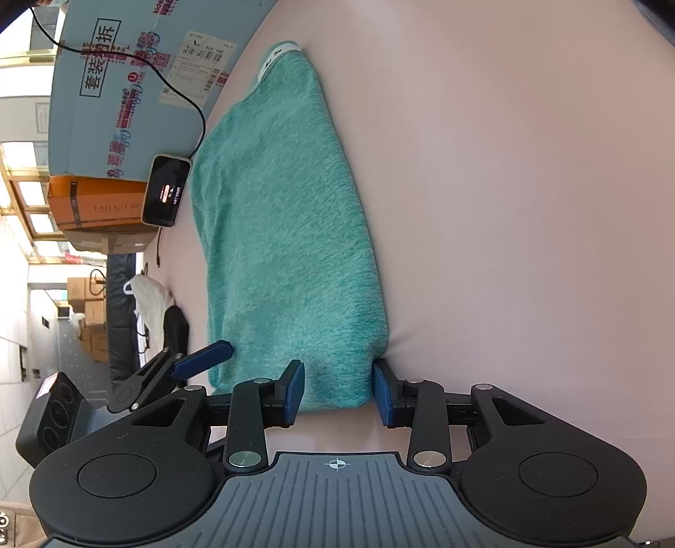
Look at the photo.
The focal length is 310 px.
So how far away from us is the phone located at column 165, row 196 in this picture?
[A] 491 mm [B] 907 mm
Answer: A
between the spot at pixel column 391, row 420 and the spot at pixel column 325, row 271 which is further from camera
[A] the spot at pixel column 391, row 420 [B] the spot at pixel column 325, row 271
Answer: B
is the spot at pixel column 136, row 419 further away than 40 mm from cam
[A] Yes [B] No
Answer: A
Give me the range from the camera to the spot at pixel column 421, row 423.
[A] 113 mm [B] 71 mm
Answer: B
